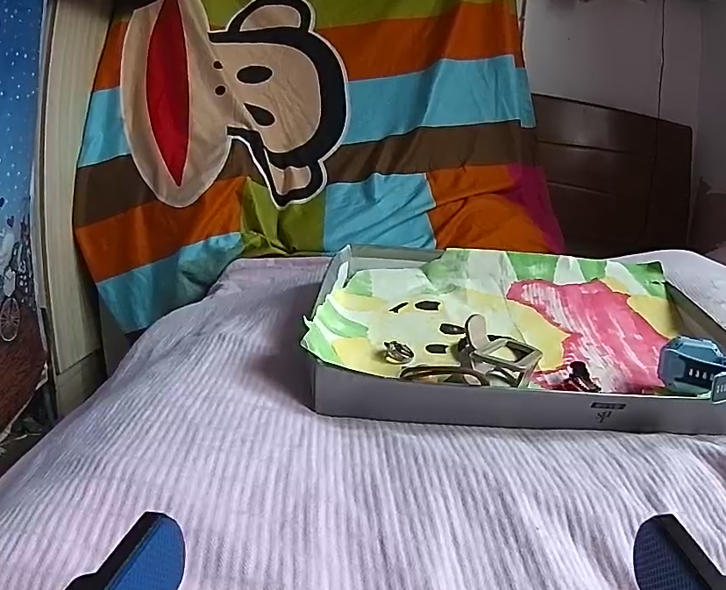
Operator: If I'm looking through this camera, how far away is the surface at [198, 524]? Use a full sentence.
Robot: As far as I can tell, the surface at [198, 524] is 0.188 metres from the camera.
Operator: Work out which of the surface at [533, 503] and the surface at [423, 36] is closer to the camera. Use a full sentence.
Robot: Of the surface at [423, 36] and the surface at [533, 503], the one nearer the lens is the surface at [533, 503].
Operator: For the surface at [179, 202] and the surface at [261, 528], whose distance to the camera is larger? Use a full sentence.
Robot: Of the two, the surface at [179, 202] and the surface at [261, 528], the farther is the surface at [179, 202].
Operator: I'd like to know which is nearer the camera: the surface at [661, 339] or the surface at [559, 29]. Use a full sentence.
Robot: For the surface at [661, 339] versus the surface at [559, 29], closer to the camera is the surface at [661, 339].
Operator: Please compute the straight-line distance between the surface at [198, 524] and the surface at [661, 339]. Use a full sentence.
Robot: The actual distance between the surface at [198, 524] and the surface at [661, 339] is close to 0.433 metres.
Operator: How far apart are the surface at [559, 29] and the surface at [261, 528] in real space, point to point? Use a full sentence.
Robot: In the real scene, the surface at [559, 29] and the surface at [261, 528] are separated by 1.894 metres, point to point.
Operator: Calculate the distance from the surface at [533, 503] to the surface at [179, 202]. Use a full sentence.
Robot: The segment joining the surface at [533, 503] and the surface at [179, 202] has a length of 1.203 metres.
